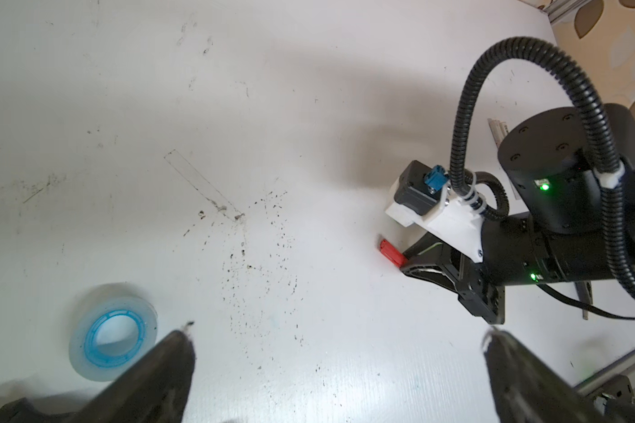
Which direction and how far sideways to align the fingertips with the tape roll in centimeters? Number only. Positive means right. -16.8
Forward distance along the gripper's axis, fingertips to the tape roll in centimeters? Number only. 9.0
